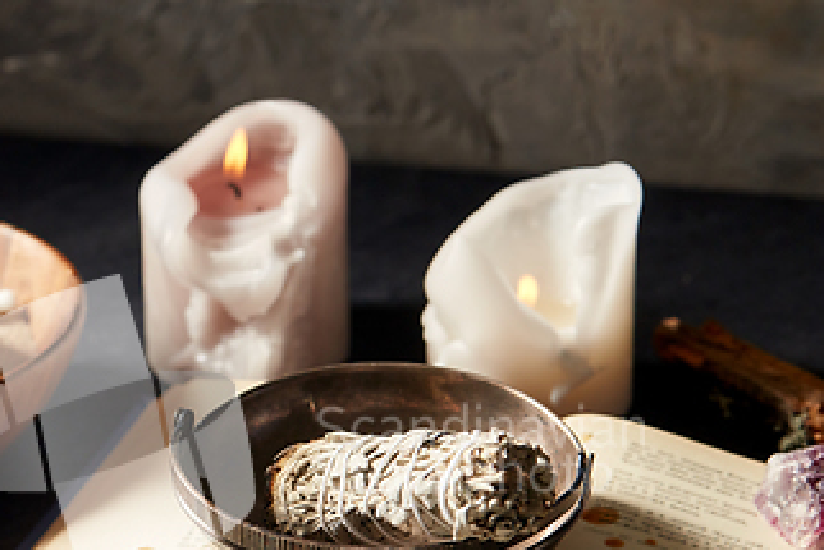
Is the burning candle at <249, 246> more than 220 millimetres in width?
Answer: No.
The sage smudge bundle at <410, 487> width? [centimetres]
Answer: 4 centimetres.
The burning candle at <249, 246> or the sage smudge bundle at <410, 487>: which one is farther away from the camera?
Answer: The burning candle.
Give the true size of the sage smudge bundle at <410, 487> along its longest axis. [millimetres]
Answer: 91 millimetres.
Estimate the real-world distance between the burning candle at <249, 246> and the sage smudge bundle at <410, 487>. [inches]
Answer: 9 inches.
